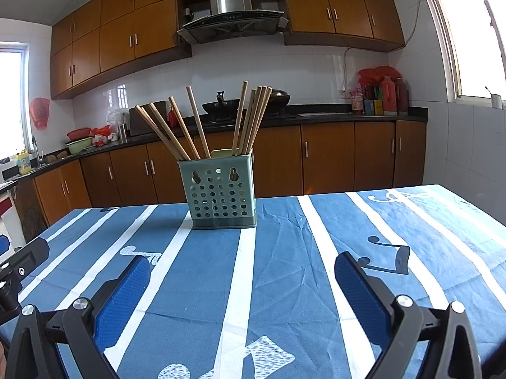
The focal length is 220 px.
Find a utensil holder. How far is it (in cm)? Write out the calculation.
Pixel: (218, 184)
Endpoints: (213, 150), (221, 228)
Apparent size = √((221 − 213)² + (228 − 150)²) = 78 px
True size ≈ 15.4 cm
Distance from the camera = focal length × true size / apparent size = 220 × 15.4 / 78 = 43.4 cm
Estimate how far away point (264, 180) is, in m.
1.604
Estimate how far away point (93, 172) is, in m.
1.649
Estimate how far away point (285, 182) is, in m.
1.601
